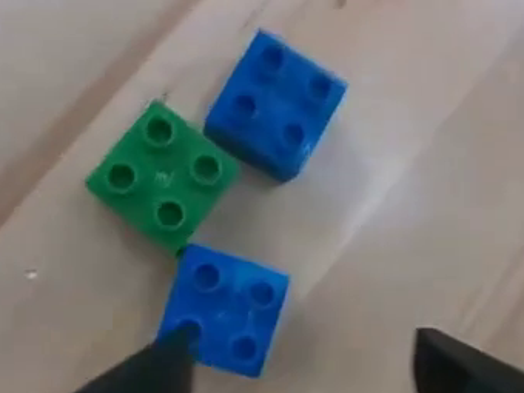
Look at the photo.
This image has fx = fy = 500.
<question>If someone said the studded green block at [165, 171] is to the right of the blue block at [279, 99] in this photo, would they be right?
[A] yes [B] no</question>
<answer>B</answer>
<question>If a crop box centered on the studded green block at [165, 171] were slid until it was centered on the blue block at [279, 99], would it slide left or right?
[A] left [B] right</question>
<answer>B</answer>
